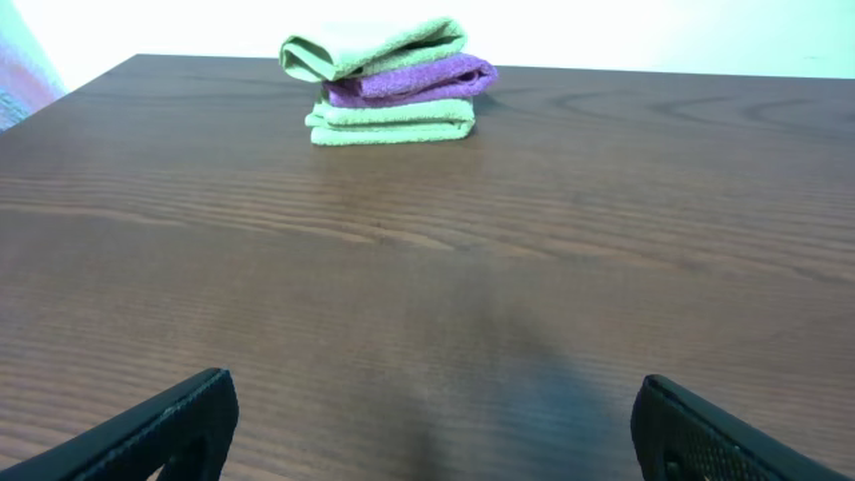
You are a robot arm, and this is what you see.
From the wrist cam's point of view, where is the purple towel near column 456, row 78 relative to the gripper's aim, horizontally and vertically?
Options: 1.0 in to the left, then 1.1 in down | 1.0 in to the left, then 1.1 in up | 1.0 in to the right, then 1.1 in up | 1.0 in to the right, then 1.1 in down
1.0 in to the right, then 1.1 in up
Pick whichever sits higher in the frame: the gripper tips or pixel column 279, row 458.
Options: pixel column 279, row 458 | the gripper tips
the gripper tips
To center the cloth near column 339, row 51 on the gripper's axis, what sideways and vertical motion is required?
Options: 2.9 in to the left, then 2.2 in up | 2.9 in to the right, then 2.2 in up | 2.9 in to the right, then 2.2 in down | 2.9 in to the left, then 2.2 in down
2.9 in to the left, then 2.2 in up
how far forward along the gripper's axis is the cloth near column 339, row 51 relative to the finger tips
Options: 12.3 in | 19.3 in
12.3 in
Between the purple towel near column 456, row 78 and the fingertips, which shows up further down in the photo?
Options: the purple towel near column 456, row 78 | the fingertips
the fingertips
